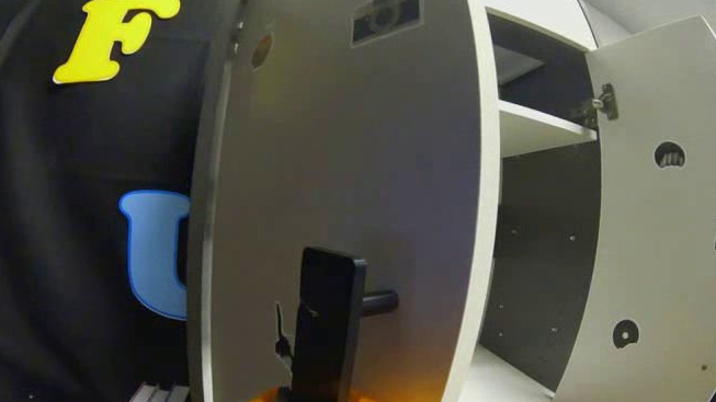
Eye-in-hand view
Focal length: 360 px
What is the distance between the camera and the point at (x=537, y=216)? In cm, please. 14.0 cm.
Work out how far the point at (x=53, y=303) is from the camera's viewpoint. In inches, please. 5.3 in.
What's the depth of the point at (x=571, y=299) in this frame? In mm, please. 108 mm.
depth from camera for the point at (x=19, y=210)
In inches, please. 5.1 in.
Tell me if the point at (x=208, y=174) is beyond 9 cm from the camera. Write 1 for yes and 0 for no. 1
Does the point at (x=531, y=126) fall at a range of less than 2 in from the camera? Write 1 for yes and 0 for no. 0
